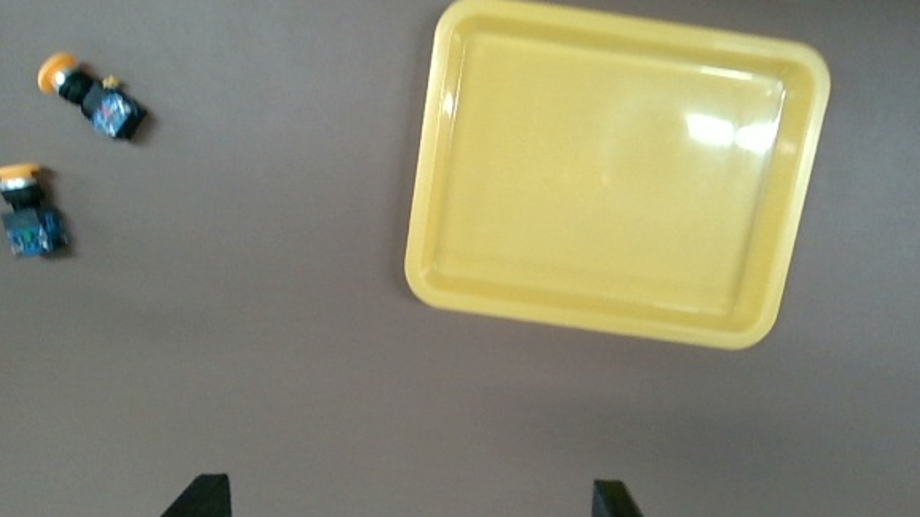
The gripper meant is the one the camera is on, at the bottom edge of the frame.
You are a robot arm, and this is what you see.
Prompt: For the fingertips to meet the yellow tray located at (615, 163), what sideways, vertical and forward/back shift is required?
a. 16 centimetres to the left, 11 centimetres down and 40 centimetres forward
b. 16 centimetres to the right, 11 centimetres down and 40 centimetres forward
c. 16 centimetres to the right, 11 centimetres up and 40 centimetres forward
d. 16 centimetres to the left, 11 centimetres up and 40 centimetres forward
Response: c

